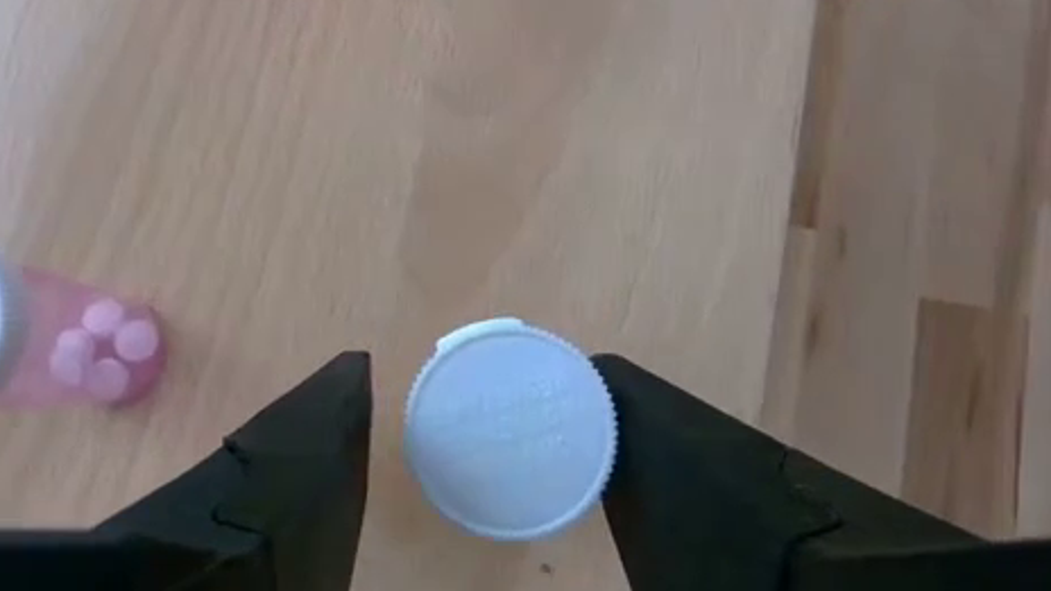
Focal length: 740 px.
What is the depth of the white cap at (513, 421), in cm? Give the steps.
Physical span ≈ 2.5 cm
Opposite edges: (470, 531), (549, 334)
Span in the image = √((549 - 470)² + (531 - 334)²) = 212 px
Distance from the camera = focal length × physical span / span in the image = 740 × 2.5 / 212 = 8.7 cm
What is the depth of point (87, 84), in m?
0.17
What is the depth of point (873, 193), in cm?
30.4
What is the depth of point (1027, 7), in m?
0.32
